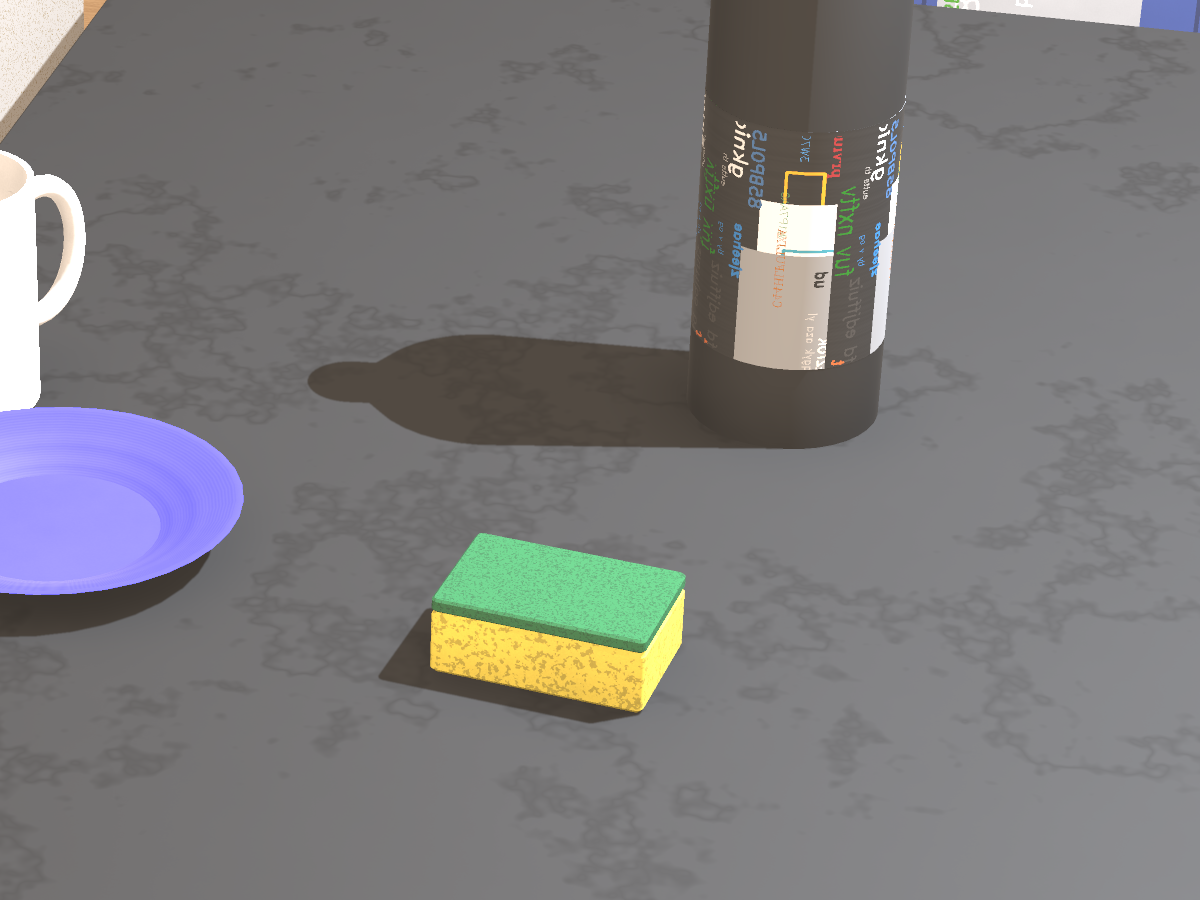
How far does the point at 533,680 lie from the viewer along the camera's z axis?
5.045 ft

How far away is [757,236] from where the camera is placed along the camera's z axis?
1.684m

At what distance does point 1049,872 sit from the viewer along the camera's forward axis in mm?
1447

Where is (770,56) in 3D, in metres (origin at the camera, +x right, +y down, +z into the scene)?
(0.073, -0.168, 1.643)

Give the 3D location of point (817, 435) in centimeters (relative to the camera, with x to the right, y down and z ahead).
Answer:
(9.7, -0.7, 172.9)

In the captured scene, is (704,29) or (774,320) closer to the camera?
(774,320)

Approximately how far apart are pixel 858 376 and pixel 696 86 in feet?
1.309

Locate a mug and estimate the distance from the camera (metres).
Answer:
(22, 275), 1.696 metres

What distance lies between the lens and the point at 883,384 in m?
1.788

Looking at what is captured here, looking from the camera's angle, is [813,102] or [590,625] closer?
[590,625]

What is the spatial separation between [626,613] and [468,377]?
0.273 m

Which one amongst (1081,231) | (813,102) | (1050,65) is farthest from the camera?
(1050,65)

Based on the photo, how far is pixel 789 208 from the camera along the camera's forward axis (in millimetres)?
1673

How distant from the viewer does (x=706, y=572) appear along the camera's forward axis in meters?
1.631

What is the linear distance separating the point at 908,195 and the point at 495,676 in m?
0.523

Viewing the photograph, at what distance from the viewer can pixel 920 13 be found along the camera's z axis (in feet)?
7.185

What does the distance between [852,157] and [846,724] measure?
27.1 centimetres

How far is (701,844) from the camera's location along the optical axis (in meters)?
1.453
